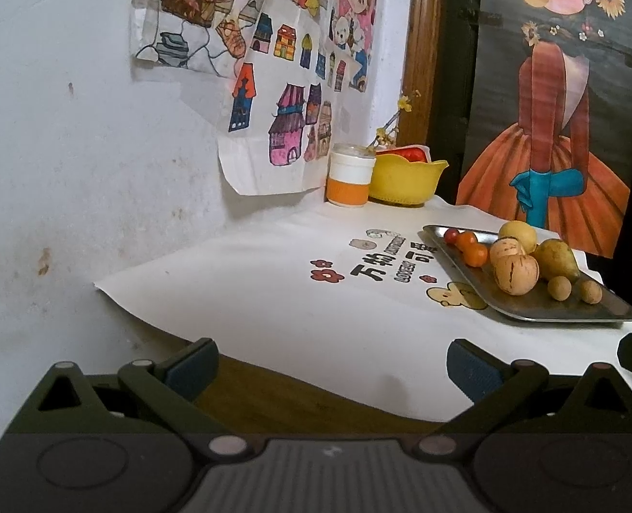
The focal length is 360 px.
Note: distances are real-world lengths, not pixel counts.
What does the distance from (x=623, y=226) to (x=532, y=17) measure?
734 millimetres

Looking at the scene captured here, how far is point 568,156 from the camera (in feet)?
2.843

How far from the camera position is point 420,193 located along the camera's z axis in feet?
2.283

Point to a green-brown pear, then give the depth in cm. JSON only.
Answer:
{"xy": [556, 258], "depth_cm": 35.3}

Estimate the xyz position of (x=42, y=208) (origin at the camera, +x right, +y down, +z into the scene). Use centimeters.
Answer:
(-18.7, -3.2, 19.0)

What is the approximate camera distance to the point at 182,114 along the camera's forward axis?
0.296m

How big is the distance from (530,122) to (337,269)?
92.0 centimetres

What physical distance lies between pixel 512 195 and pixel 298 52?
0.836m

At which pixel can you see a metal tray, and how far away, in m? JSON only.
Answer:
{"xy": [585, 314], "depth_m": 0.275}

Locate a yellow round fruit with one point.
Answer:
[520,233]

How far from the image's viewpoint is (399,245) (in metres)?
0.455

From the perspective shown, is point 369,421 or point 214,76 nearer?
point 369,421

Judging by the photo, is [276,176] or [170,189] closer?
[170,189]

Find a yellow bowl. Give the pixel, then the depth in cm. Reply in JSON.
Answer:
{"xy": [405, 181], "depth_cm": 67.0}

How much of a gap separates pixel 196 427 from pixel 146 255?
10.53 inches

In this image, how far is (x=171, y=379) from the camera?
9.9 centimetres

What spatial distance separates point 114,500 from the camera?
40 mm

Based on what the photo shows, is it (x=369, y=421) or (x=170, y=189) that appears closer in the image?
(x=369, y=421)

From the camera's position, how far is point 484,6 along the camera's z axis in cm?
81.4

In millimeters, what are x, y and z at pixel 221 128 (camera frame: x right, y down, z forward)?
(-101, -135, 353)

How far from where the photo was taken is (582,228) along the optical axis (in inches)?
35.72

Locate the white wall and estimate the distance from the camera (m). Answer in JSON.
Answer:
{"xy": [40, 138], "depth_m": 0.174}
